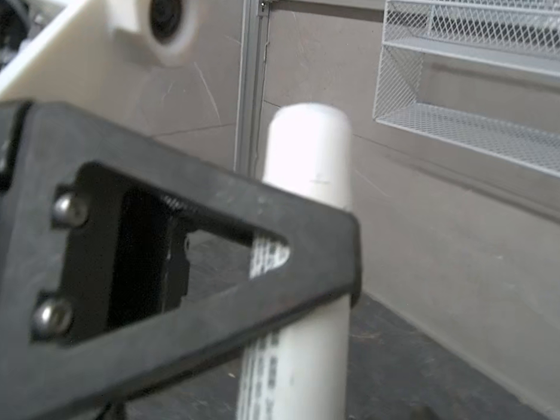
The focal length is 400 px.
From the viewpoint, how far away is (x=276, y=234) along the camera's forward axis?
8.6 cm

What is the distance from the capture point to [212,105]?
2.495 feet

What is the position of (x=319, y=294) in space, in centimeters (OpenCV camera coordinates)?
(0.8, 1.6, 8.2)

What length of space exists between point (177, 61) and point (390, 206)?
538 mm

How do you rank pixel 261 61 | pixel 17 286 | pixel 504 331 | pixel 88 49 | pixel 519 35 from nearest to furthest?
1. pixel 17 286
2. pixel 88 49
3. pixel 519 35
4. pixel 504 331
5. pixel 261 61

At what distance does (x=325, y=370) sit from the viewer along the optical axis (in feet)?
0.280

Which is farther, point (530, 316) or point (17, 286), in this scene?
point (530, 316)

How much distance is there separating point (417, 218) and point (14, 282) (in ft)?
1.930

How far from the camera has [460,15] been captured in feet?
1.540

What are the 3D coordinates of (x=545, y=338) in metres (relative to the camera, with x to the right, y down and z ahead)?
(0.329, 0.149, 0.517)

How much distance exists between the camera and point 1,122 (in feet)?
0.285

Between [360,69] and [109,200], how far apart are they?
0.594 metres

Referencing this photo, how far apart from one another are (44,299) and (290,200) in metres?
0.054

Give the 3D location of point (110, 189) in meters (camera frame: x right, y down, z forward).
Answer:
(-0.041, -0.005, 0.096)

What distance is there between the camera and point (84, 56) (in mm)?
123

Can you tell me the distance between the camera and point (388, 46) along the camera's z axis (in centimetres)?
45.4

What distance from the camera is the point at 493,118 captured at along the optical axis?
502 mm

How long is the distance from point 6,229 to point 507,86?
1.779ft

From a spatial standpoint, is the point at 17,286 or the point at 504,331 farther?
the point at 504,331

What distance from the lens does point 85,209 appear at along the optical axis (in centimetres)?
8.8

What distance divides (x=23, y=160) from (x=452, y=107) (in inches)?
21.58

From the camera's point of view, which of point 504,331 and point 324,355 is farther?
point 504,331

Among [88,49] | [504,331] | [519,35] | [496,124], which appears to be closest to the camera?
[88,49]
